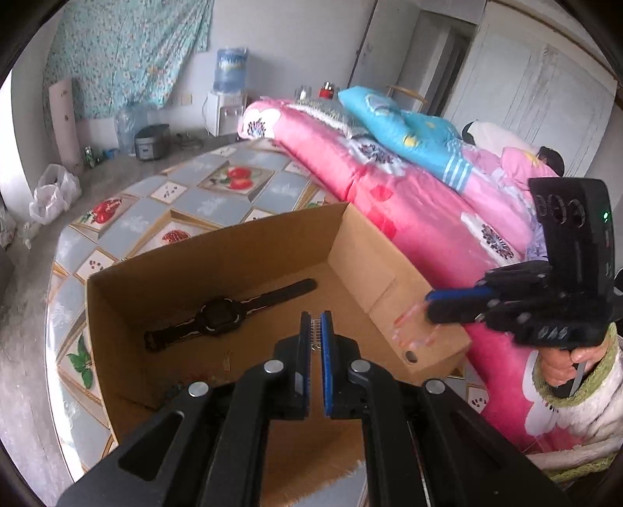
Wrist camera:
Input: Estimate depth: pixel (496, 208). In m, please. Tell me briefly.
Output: From the lens, pixel (496, 208) is about 0.532 m away.
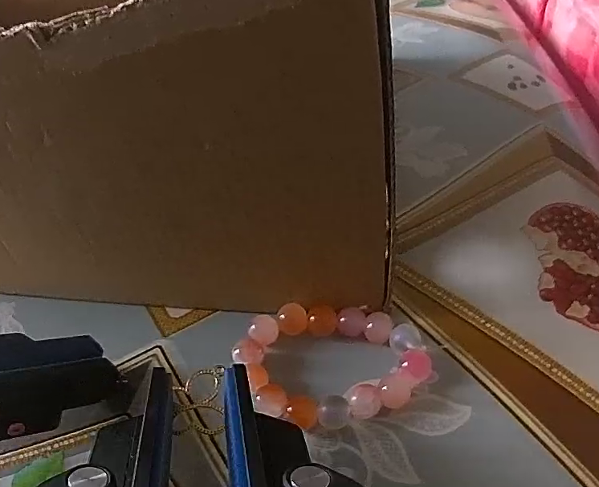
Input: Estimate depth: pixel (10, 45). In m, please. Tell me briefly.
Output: From the lens, pixel (10, 45) is about 0.101 m away.
